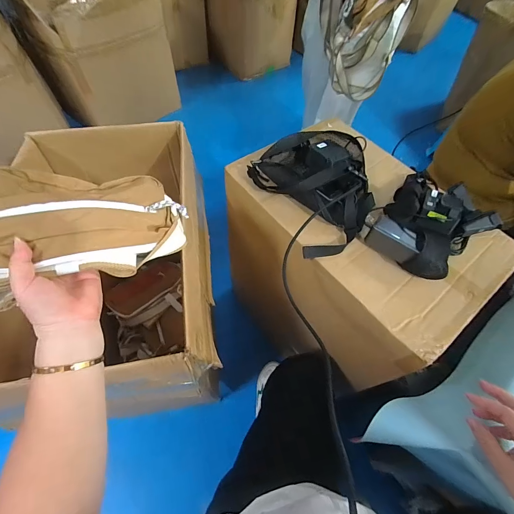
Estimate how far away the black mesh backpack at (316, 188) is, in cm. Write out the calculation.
Endpoints: (247, 175), (366, 175)
Actual size ~ 27.0 cm
Size in the image = 366 - 247 = 119 px
Focal length ~ 280 px
Depth = focal length * actual size / size in the image = 280 * 27.0 / 119 = 63.5 cm
